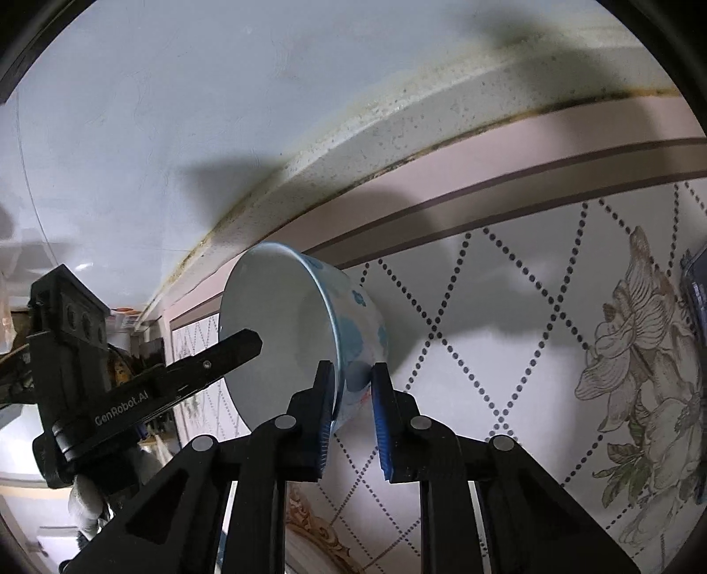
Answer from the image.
From where the picture was taken, the spot at pixel (419, 530) is about 0.139 m away.
In the comparison between the spot at pixel (561, 403) and the spot at pixel (391, 354), the closer to the camera is the spot at pixel (561, 403).
The offset in depth of the spot at pixel (396, 268) relative to the spot at pixel (500, 281) is 0.038 m.
